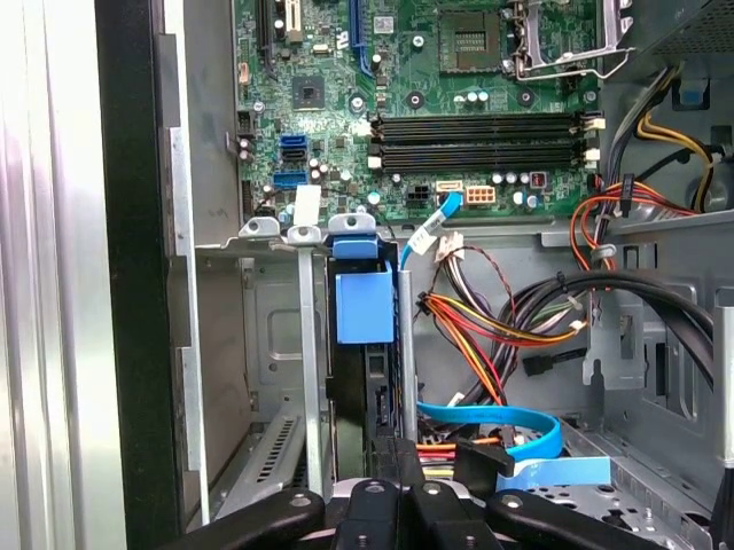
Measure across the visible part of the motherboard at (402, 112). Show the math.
True size ≈ 23.5 cm
Opposite edges: (237, 112), (594, 112)
Size in pixels = 594 - 237 = 357 px
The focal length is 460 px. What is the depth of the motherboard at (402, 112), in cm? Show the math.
Depth = focal length * true size / size in pixels = 460 * 23.5 / 357 = 30.3 cm
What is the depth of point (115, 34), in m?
0.15
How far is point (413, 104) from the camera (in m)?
0.30
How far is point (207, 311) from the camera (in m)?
0.24
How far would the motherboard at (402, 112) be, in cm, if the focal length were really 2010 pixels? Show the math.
Depth = focal length * true size / size in pixels = 2010 * 23.5 / 357 = 132.3 cm
